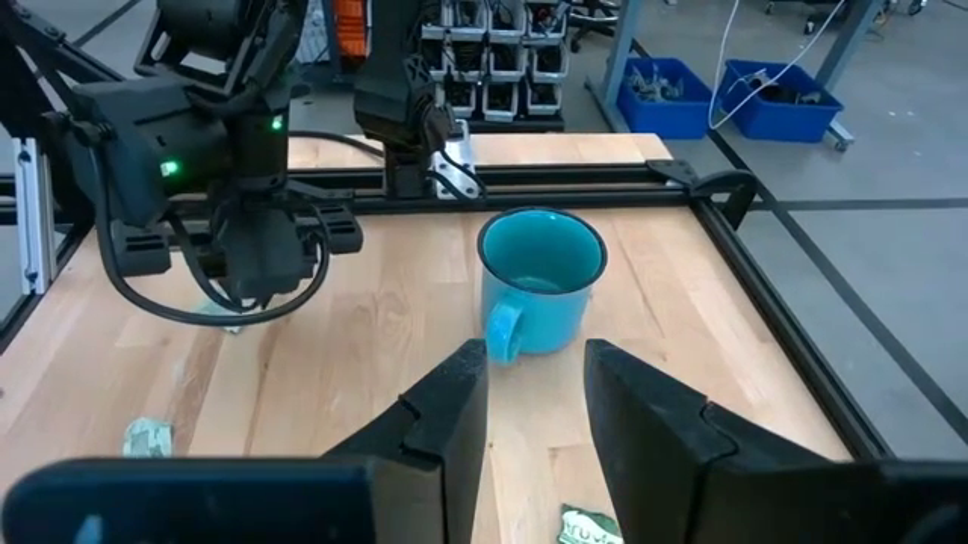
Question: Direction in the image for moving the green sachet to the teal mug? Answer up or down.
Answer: Up.

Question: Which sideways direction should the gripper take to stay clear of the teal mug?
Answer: Left.

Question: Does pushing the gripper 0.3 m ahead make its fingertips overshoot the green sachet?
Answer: Yes.

